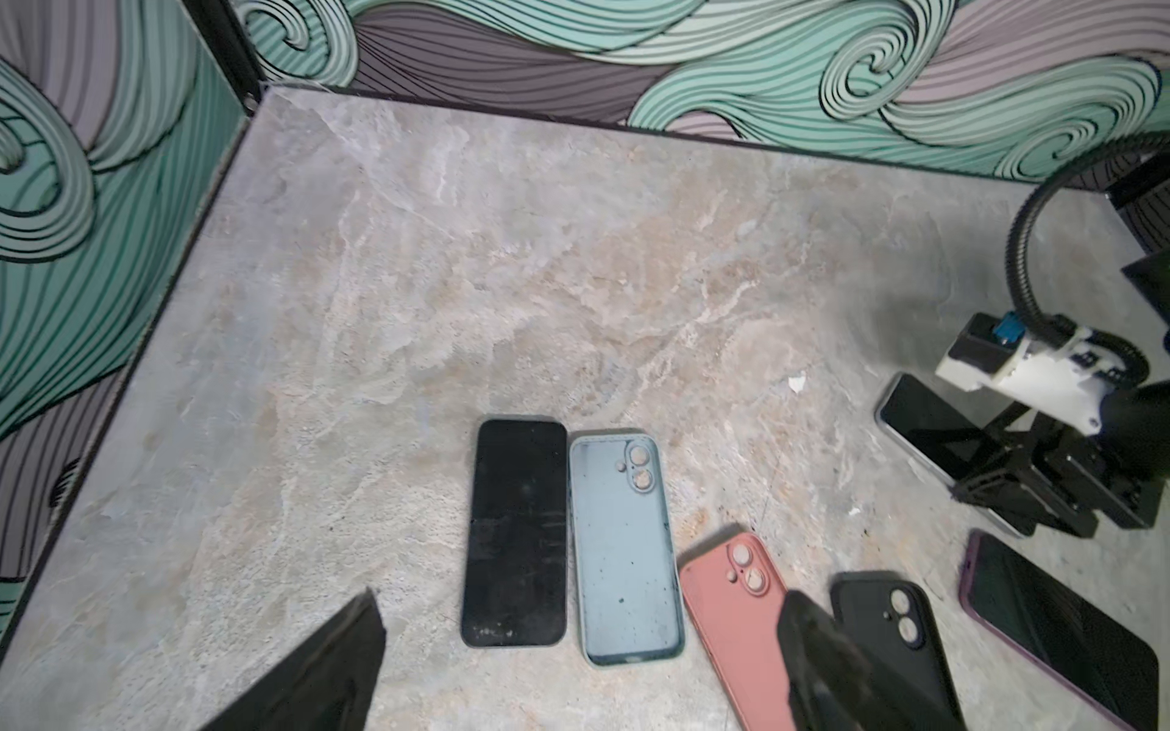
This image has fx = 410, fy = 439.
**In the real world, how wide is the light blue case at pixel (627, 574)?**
~7.4 centimetres

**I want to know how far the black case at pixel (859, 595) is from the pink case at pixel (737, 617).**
~10.3 centimetres

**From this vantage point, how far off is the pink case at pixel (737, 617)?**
~30.1 centimetres

